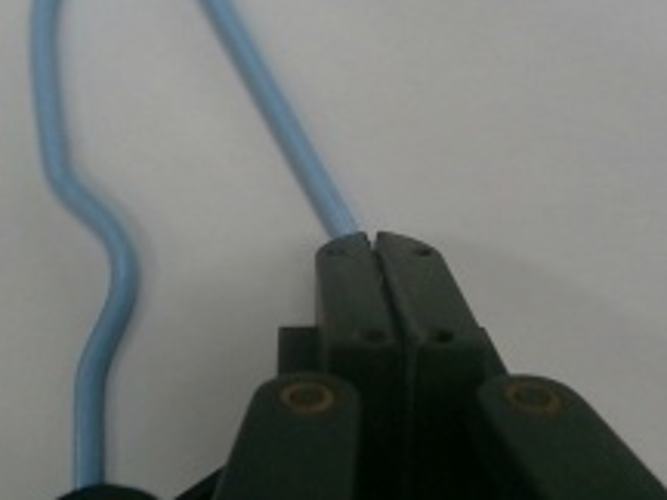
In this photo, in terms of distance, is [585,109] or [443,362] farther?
[585,109]

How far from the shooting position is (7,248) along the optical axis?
0.383 ft

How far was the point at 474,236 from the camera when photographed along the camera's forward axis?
0.114m

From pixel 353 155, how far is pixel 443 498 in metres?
0.062

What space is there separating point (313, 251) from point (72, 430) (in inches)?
1.98

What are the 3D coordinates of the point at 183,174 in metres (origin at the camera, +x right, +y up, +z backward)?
(-0.027, 0.013, -0.118)

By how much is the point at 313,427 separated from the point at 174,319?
0.184 ft

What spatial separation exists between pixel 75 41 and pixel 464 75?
0.236 feet

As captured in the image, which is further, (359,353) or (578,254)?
(578,254)

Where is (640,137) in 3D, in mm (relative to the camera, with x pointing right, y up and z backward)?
(53, 19, -117)

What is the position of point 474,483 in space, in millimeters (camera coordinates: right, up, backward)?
(15, -25, -73)

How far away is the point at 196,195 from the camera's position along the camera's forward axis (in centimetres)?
11.7

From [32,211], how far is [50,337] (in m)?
0.023

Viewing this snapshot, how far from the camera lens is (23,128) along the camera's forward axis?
12.1 cm

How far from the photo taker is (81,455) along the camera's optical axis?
0.108m

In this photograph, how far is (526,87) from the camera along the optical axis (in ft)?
0.391

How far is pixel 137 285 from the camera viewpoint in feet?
0.376

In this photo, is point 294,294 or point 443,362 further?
point 294,294

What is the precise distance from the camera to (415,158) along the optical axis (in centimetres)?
11.7

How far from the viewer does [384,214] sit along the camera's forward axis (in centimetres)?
11.6
